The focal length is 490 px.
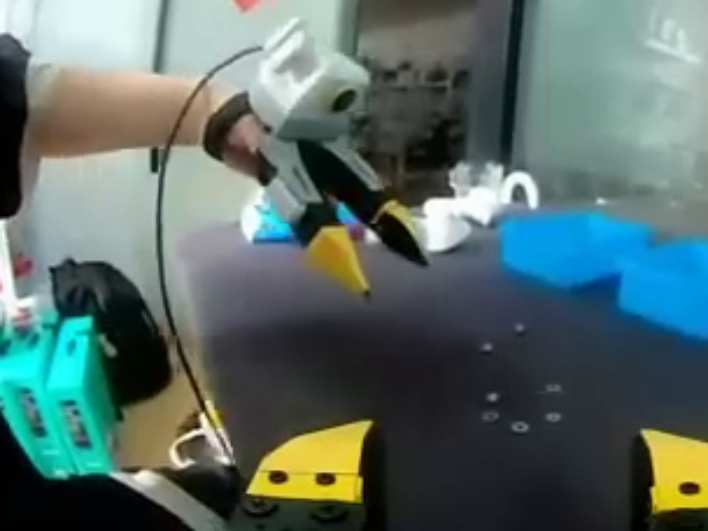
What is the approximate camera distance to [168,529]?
13.53 inches

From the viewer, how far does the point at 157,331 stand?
166.7cm

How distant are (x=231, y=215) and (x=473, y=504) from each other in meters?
1.72

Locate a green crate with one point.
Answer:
(40,383)

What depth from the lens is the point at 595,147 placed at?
801mm

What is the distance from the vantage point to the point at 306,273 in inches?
21.35

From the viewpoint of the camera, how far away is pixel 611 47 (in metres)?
0.72

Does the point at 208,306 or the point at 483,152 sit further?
the point at 483,152

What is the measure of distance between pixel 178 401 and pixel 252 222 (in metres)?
1.12

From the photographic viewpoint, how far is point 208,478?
0.44m

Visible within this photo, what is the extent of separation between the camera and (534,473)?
23.1cm

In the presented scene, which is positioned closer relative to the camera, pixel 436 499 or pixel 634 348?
pixel 436 499

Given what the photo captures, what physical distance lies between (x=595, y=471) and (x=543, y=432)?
4.4 centimetres

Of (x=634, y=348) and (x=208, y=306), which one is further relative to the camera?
(x=208, y=306)

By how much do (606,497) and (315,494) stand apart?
19.3 cm

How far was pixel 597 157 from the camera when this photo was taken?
0.80 metres

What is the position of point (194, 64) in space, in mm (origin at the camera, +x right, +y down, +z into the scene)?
(-616, -675, 1617)

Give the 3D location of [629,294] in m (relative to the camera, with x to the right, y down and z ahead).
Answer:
(0.252, 0.032, 0.406)
